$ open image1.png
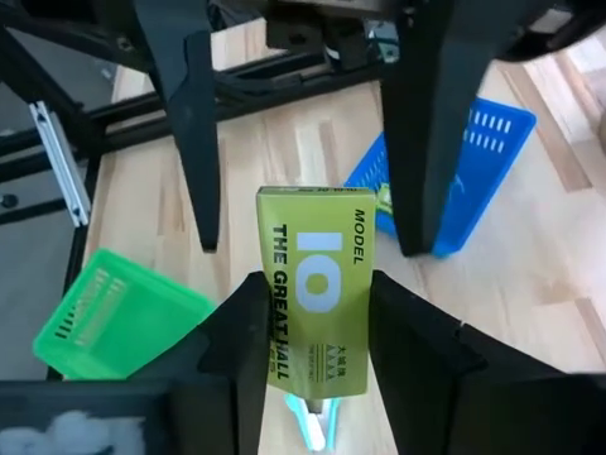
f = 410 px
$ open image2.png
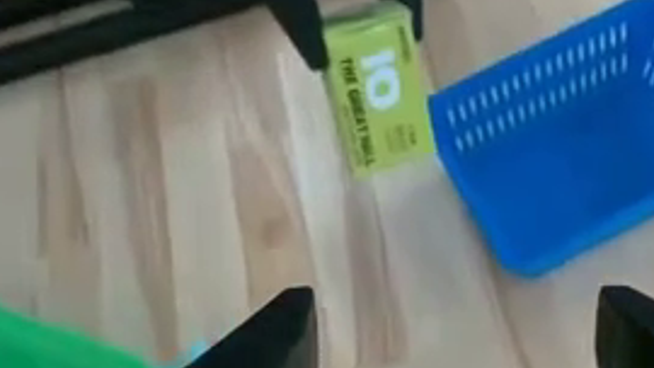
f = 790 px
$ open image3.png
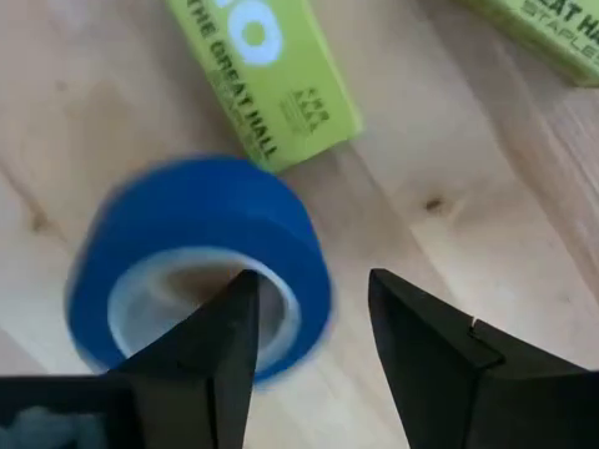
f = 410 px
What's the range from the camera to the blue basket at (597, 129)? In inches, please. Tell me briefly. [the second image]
18.2 inches or so.
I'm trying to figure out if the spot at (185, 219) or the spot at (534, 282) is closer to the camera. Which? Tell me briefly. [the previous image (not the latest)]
The spot at (534, 282) is the nearer one.
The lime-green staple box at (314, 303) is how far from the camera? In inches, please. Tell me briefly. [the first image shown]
Around 3.9 inches.
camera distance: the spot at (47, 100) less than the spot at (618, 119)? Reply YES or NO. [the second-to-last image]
NO.
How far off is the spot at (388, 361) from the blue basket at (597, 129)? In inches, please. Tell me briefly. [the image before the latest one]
Around 7.3 inches.
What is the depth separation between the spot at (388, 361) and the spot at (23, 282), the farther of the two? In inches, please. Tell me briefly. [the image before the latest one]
by 3.4 inches
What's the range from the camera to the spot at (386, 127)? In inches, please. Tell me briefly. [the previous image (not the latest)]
9.6 inches.
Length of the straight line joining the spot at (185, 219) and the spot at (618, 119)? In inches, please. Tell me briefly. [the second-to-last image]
The distance is about 10.8 inches.
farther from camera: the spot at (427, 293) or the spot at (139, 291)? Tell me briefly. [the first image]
The spot at (139, 291), it's more distant.
